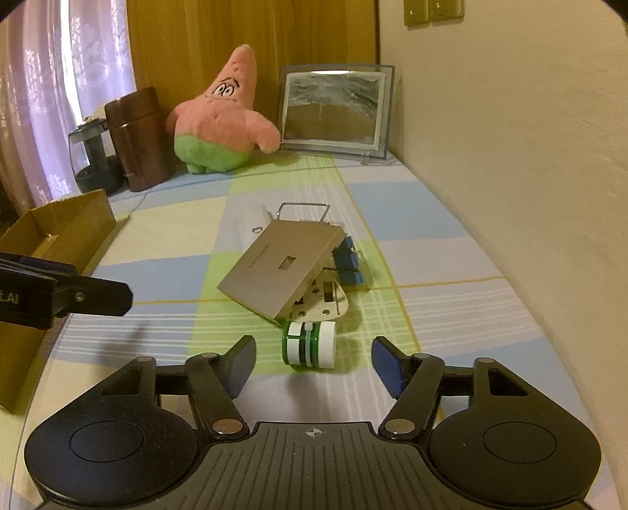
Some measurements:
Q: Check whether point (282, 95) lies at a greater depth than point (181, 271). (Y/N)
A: Y
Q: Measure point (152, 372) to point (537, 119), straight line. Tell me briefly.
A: The distance of point (152, 372) from point (537, 119) is about 29.4 centimeters.
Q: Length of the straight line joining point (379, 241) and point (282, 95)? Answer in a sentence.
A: A straight line from point (379, 241) to point (282, 95) would be 37.5 centimeters long.
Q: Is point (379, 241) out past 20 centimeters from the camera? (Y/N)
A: Y
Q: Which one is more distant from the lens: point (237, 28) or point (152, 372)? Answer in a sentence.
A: Of point (237, 28) and point (152, 372), the more distant from the viewpoint is point (237, 28).
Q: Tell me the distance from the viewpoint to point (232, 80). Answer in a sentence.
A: The estimated depth of point (232, 80) from the camera is 42.6 centimeters.
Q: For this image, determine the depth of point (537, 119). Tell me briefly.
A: The depth at point (537, 119) is 16.4 centimeters.
